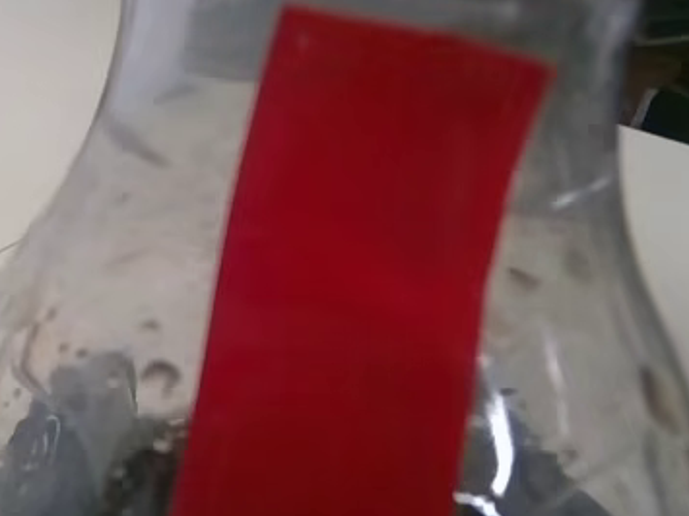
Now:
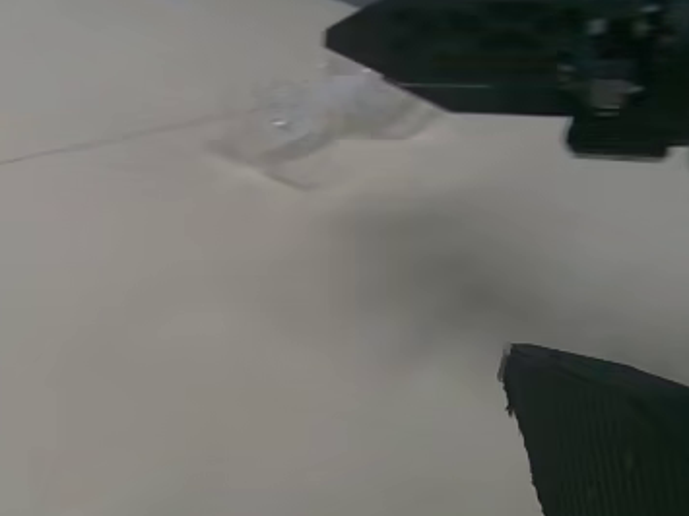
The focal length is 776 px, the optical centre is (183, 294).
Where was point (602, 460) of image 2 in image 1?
on the gripper
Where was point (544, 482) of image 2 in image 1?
on the gripper
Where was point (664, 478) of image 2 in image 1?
on the gripper
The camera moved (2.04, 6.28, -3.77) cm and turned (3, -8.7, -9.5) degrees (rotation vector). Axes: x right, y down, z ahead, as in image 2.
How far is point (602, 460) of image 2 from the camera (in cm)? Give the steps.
Match in image 1: it moves with the camera, so can't triangulate
Depth by eye ≈ 8.1 cm
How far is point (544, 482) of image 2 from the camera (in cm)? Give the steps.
Match in image 1: it moves with the camera, so can't triangulate
Depth by eye ≈ 9.4 cm
